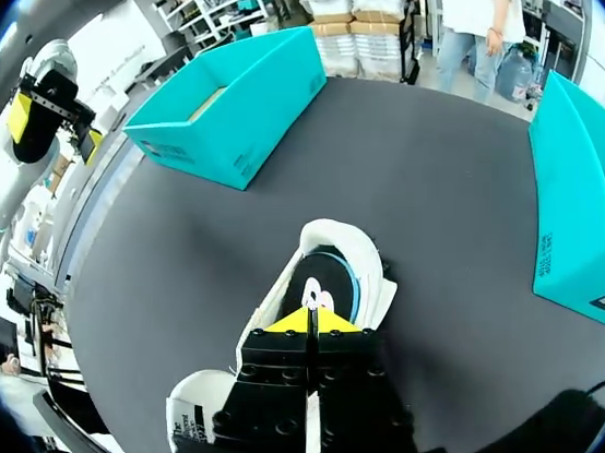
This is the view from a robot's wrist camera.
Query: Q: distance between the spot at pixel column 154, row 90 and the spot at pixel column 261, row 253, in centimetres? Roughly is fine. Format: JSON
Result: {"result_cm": 150}
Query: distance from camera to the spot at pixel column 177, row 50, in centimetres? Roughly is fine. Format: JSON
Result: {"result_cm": 208}
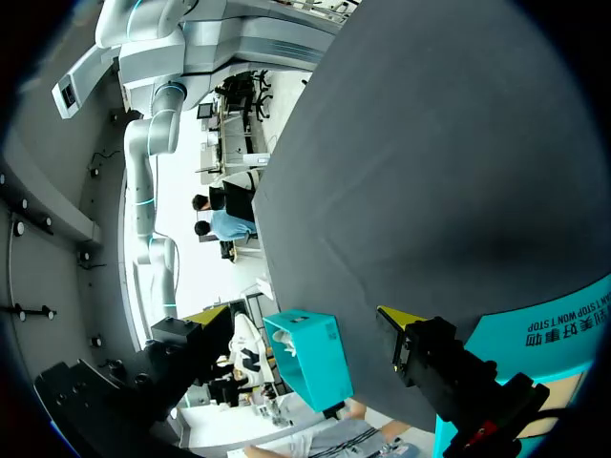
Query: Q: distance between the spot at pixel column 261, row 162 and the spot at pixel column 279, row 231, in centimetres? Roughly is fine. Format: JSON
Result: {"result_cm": 263}
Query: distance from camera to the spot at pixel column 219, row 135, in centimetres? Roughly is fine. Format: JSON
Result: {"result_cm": 340}
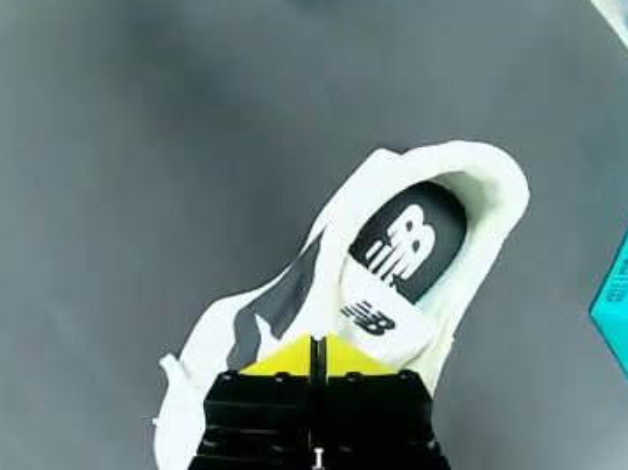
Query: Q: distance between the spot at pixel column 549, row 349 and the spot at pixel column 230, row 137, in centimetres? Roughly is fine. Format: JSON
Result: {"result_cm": 32}
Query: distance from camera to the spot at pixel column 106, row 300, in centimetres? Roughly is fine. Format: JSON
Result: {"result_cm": 23}
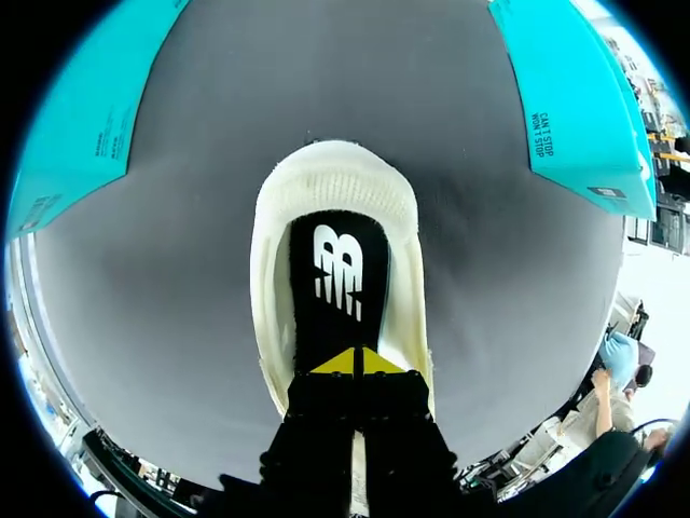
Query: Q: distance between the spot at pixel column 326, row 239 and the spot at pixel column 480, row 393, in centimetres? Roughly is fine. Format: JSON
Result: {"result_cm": 30}
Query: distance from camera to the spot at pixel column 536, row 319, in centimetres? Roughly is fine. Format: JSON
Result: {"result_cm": 24}
